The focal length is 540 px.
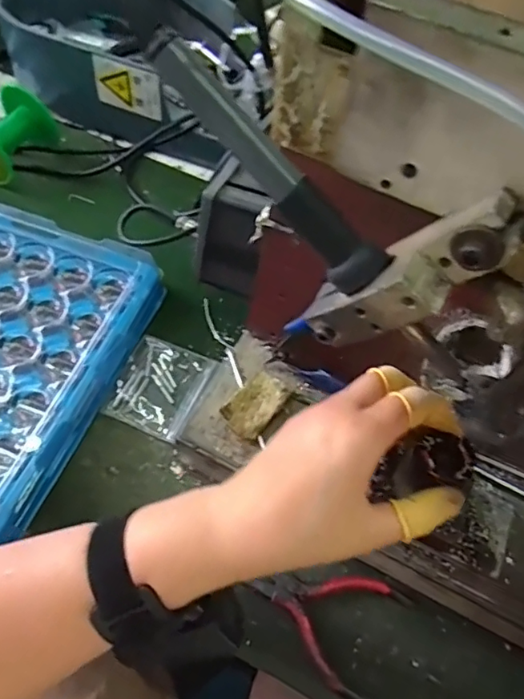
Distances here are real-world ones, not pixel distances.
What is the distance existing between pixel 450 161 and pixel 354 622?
0.300 m

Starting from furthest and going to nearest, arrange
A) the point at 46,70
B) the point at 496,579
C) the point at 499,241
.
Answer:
the point at 46,70 > the point at 496,579 > the point at 499,241

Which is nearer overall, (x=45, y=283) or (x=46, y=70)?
(x=45, y=283)

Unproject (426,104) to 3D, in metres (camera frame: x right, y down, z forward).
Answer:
(0.051, -0.076, 0.168)

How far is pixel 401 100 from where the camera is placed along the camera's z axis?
0.559 ft

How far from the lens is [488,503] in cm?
34.3

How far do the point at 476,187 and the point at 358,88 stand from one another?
0.168 feet

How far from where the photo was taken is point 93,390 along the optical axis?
16.30 inches

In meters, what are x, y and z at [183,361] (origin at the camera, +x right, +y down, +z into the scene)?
(-0.065, 0.010, 0.448)

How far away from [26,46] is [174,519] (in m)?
0.569

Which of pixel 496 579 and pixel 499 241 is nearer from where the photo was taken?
pixel 499 241

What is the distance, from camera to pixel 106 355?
0.431 meters

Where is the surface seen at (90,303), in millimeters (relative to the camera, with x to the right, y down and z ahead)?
(-145, -39, 459)

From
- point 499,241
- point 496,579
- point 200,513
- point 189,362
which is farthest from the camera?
point 189,362

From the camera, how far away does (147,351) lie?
1.486ft

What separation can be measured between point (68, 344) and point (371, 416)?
270mm

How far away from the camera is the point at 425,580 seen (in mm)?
333

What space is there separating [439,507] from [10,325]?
35.3 cm

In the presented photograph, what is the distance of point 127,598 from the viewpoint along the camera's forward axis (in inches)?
10.21

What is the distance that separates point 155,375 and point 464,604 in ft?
0.898

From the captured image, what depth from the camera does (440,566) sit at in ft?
1.082

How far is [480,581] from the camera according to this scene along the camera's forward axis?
0.326 meters
